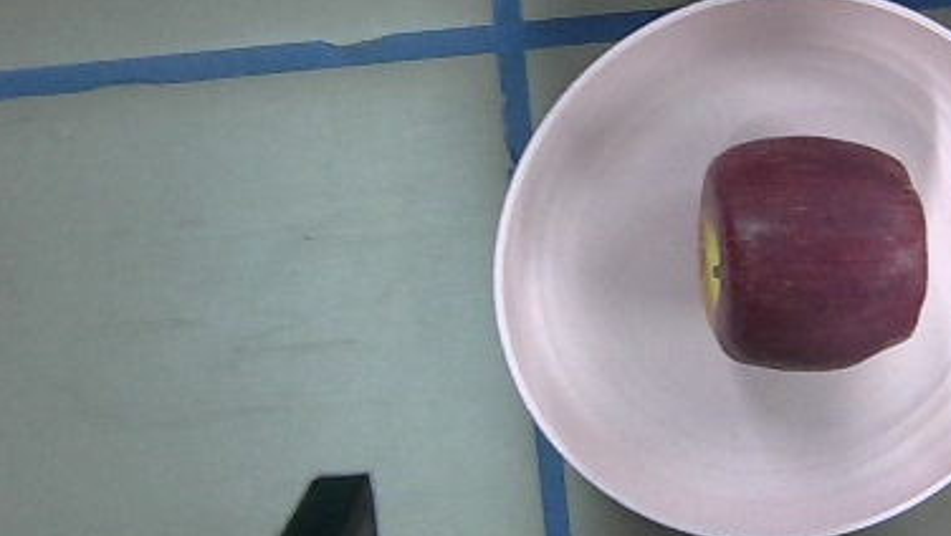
- How much space is there between your fingertips and the plate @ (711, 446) in centimetres? A rough figure will do.
= 29
- For the apple, what's the left/right correction for the gripper in centimetres? A rough figure will do. Count right as positive.
= 3
- How far does the hand have to reach forward to get level with the apple in centimetres? A rough figure will do.
= 19
